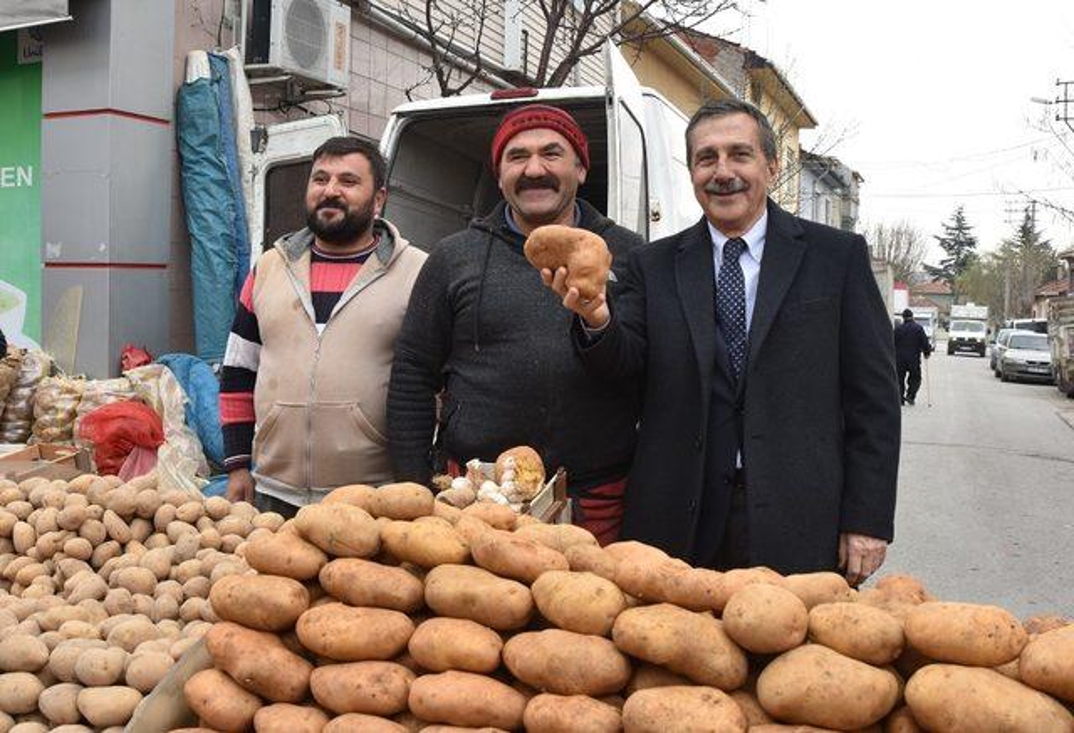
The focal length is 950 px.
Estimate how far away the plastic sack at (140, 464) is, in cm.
574.2
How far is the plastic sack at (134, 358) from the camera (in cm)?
720.9
